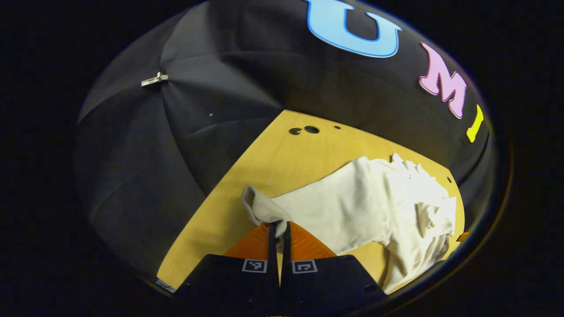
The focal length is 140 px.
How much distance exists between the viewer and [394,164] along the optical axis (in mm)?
303

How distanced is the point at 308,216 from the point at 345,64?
47.8 cm

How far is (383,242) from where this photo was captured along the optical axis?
0.166 m

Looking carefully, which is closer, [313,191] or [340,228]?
[340,228]

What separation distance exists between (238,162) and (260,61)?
394 millimetres

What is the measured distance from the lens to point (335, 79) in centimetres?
35.8

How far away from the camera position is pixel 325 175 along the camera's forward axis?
31.2 cm

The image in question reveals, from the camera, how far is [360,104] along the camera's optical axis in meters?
0.404

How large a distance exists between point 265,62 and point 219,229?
54.1 cm

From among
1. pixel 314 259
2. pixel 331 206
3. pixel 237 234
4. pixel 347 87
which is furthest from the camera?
pixel 347 87

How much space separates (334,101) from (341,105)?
3.0 centimetres

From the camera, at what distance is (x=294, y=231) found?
0.369ft

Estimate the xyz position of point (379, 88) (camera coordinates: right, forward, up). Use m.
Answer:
(0.323, 0.316, 0.278)

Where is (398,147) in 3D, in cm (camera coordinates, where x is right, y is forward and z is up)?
(50.1, 44.7, 7.3)

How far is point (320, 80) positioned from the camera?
0.382 m

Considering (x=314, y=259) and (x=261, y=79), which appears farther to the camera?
(x=261, y=79)

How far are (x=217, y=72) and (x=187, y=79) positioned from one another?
11.4 centimetres

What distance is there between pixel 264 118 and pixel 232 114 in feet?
0.433

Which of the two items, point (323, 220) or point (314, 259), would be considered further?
point (323, 220)

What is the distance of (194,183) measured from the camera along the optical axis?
478 mm

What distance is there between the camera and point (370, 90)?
0.340 metres

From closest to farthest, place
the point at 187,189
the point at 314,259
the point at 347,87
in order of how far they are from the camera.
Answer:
the point at 314,259
the point at 347,87
the point at 187,189

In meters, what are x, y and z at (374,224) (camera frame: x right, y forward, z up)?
(0.172, 0.193, -0.128)
